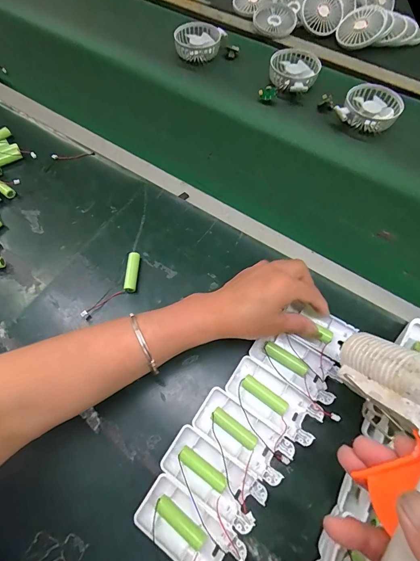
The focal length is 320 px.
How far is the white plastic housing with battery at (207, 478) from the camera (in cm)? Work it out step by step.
Endpoints: (166, 452), (255, 525)
Actual size: about 10.6 cm
Size in pixels = sqrt((255 - 166)^2 + (525 - 452)^2) = 115 px
Distance = focal length * actual size / size in pixels = 320 * 10.6 / 115 = 29.5 cm
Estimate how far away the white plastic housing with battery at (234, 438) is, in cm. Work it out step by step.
Endpoints: (201, 405), (283, 477)
Actual size: about 10.6 cm
Size in pixels = sqrt((283 - 201)^2 + (477 - 405)^2) = 109 px
Distance = focal length * actual size / size in pixels = 320 * 10.6 / 109 = 31.1 cm
